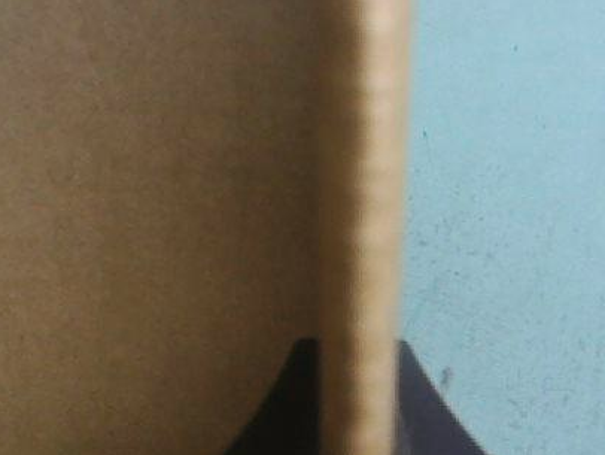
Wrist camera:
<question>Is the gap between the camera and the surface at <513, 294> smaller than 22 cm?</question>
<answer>No</answer>
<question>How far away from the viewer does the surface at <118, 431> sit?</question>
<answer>16.5 cm</answer>
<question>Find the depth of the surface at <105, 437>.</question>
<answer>16.5 cm</answer>
